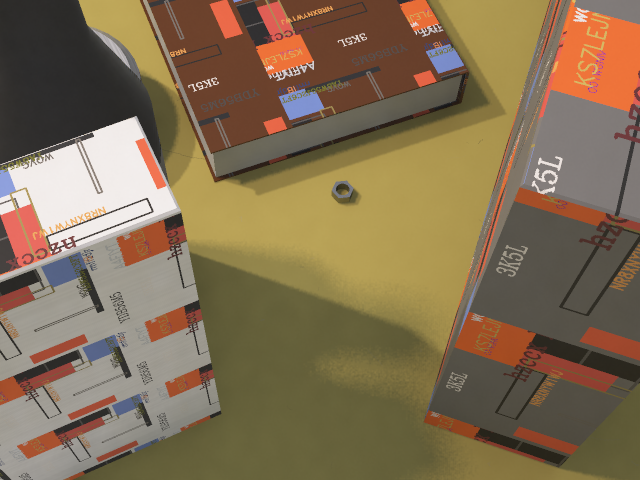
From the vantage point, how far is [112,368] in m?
0.328

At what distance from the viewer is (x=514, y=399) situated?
0.365 m

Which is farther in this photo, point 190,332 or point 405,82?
point 405,82

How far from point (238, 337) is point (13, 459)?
118mm

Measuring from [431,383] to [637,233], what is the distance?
0.199 metres

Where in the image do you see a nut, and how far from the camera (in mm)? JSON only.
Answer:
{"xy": [342, 186], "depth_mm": 476}

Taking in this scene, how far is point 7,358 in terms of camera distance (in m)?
0.288

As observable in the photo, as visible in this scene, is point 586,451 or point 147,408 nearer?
point 147,408

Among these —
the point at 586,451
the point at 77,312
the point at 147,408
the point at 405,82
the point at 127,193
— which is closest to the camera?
the point at 127,193

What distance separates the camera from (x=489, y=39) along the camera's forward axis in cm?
52.6

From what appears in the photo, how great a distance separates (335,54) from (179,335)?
8.17 inches

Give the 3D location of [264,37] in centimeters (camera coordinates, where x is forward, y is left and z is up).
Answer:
(48.8, 2.9, 10.4)

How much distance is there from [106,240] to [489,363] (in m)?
0.154

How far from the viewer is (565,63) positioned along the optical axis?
0.867 feet

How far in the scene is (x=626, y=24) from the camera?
272 millimetres

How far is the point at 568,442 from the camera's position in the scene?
1.260 feet

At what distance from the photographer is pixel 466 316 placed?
320 mm

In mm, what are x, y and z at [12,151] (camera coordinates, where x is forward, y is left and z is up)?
(303, 98, 28)
